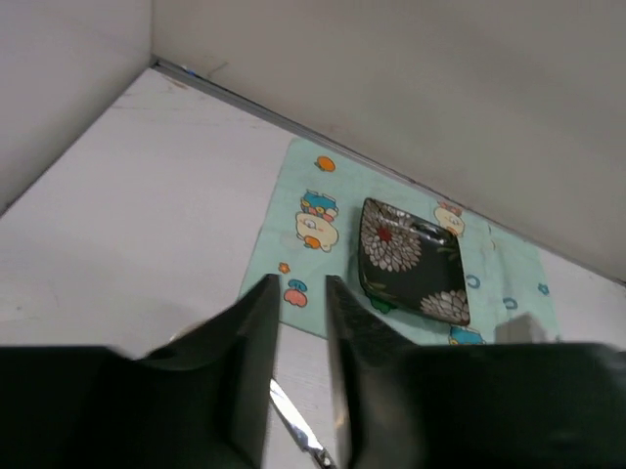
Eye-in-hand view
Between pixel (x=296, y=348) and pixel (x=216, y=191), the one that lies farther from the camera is pixel (x=216, y=191).
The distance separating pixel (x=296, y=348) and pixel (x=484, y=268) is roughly 40.8 centimeters.
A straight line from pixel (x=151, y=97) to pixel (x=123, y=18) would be 11.3 centimeters long.
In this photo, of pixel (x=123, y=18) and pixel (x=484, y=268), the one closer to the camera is pixel (x=123, y=18).
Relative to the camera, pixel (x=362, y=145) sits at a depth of 74.5 centimeters.
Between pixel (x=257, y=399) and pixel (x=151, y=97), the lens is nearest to pixel (x=257, y=399).
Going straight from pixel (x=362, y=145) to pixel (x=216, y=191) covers 32.3 centimeters.
